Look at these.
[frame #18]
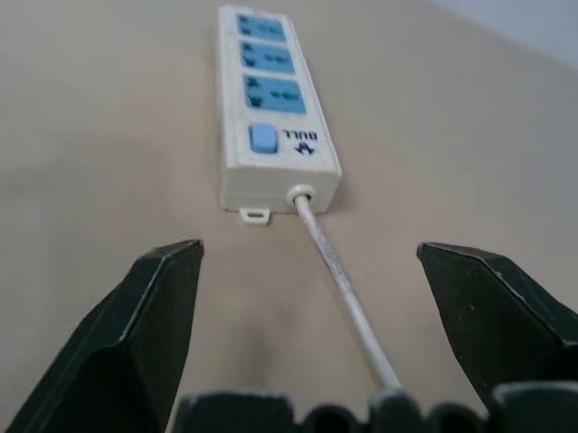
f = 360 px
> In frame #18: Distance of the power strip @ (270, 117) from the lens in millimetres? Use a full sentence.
Along the camera's viewing axis, the power strip @ (270, 117) is 189 mm out.
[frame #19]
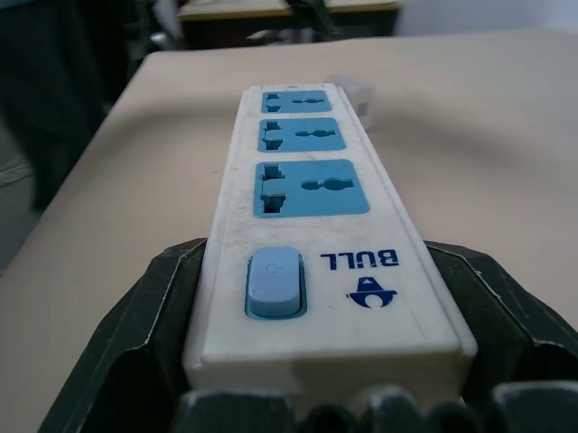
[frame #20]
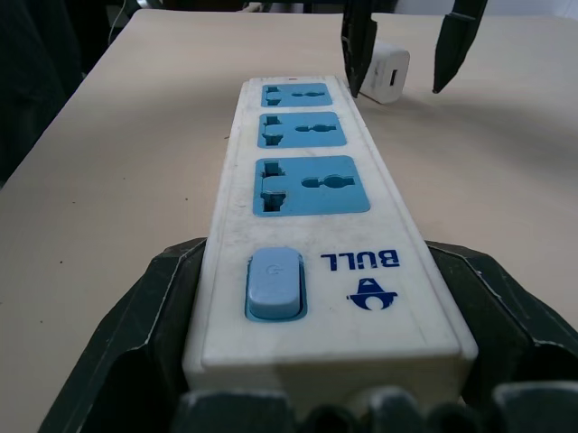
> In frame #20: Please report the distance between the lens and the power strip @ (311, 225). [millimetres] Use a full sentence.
The distance from the camera to the power strip @ (311, 225) is 86 mm.
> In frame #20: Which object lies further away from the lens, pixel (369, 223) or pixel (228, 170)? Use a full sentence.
Seen from the camera, of pixel (369, 223) and pixel (228, 170) the further one is pixel (228, 170).
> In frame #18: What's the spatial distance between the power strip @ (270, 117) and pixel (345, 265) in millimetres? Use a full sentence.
The distance of the power strip @ (270, 117) from pixel (345, 265) is about 87 mm.
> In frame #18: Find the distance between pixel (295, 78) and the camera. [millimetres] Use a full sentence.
Relative to the camera, pixel (295, 78) sits at a depth of 218 mm.
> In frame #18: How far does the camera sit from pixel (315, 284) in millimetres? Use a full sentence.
Looking through the camera, pixel (315, 284) is about 177 mm away.
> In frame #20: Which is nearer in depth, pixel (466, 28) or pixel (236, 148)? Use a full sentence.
In the depth comparison of pixel (466, 28) and pixel (236, 148), the closer one is pixel (236, 148).
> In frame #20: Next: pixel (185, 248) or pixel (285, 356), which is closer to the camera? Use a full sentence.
Weighing pixel (185, 248) against pixel (285, 356) for camera distance, the nearer is pixel (285, 356).
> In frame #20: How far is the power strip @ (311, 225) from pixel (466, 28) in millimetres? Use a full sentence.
As the crow flies, the power strip @ (311, 225) to pixel (466, 28) is 198 mm.
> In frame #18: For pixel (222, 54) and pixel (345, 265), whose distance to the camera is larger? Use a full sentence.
As for pixel (222, 54) and pixel (345, 265), the farther away is pixel (222, 54).
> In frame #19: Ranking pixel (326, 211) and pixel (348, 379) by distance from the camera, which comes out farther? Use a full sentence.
Between pixel (326, 211) and pixel (348, 379), the more distant from the lens is pixel (326, 211).
